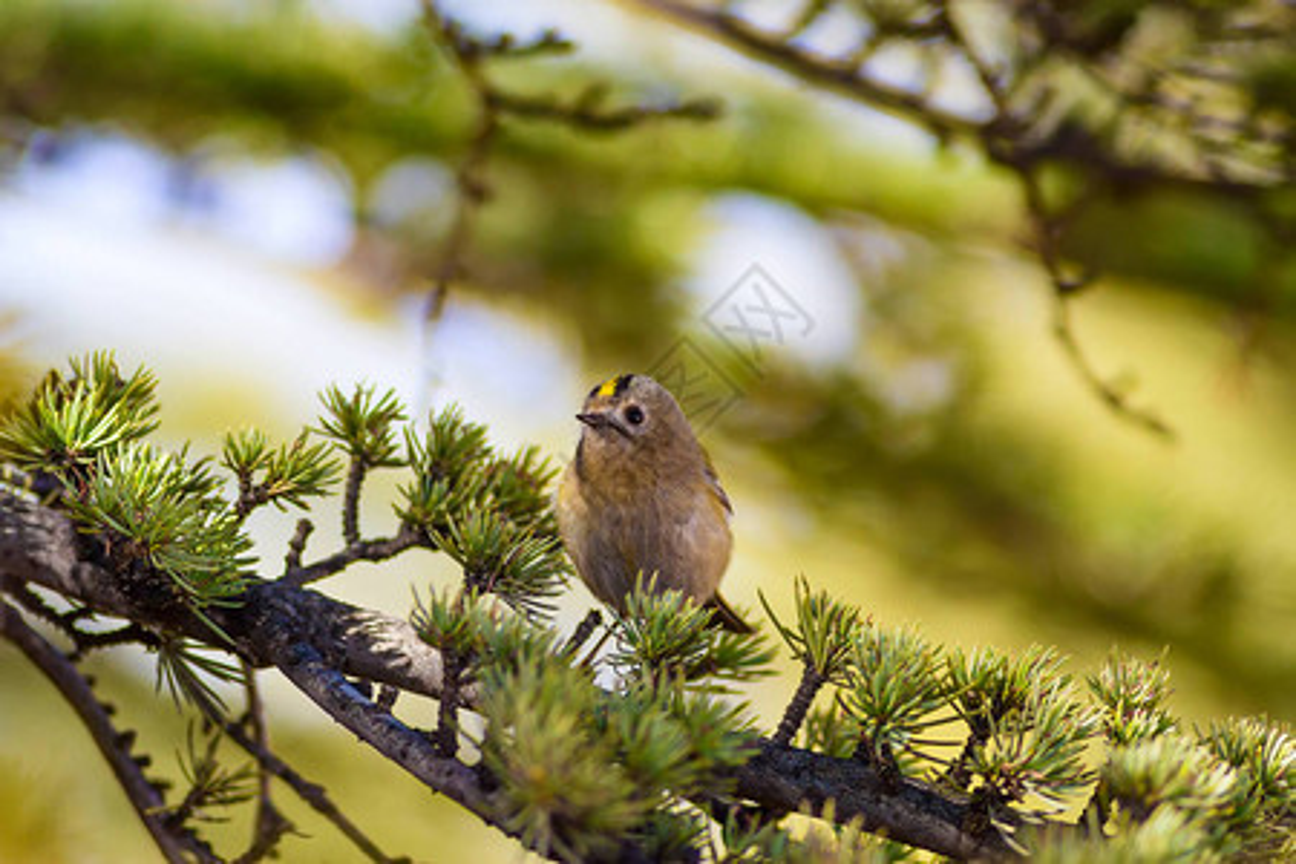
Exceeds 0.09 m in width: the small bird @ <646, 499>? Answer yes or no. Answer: no
